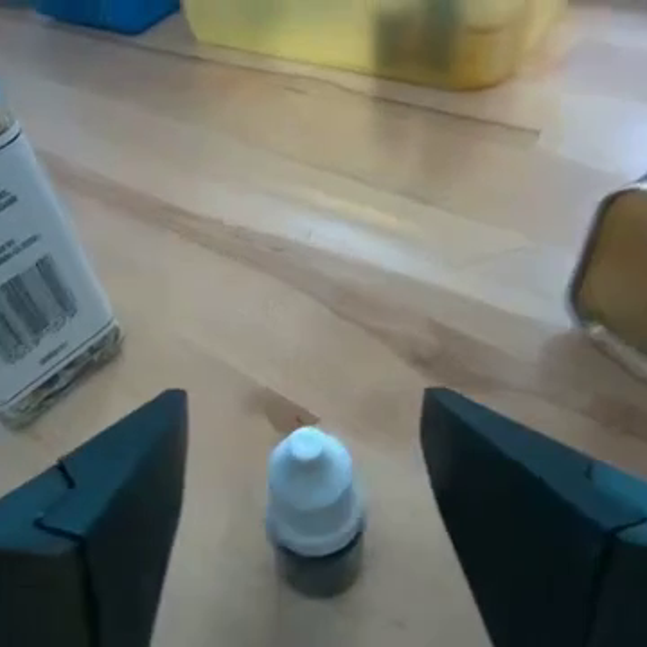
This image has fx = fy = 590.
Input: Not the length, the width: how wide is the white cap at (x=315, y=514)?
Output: 15 mm
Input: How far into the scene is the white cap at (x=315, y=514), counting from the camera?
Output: 97 mm
